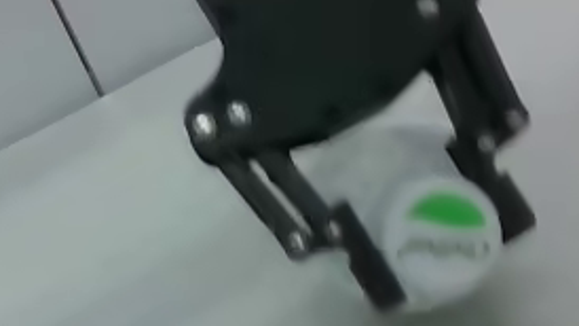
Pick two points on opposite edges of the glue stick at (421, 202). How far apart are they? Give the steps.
True size ≈ 3.3 cm
Edges: (372, 239), (461, 174)
Size in the image = √((461 - 372)² + (239 - 174)²) = 110 px
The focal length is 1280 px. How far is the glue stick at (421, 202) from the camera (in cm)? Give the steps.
Depth = focal length × true size / size in the image = 1280 × 3.3 / 110 = 38.4 cm
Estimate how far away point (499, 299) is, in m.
0.458
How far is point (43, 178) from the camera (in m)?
0.777
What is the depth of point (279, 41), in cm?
37.4
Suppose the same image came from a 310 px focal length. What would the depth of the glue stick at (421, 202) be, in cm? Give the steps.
Depth = focal length × true size / size in the image = 310 × 3.3 / 110 = 9.3 cm
